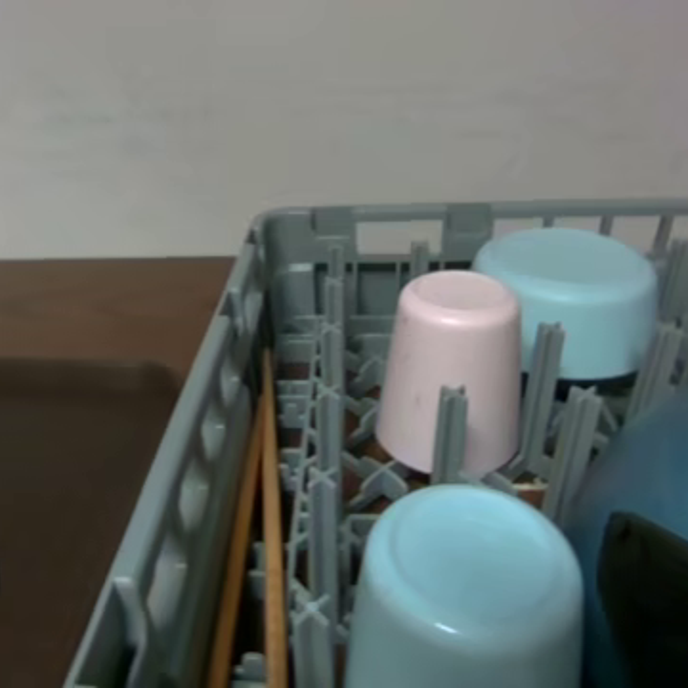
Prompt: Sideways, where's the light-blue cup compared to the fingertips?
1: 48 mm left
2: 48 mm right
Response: 2

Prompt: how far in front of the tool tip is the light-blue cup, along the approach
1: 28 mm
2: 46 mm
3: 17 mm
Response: 2

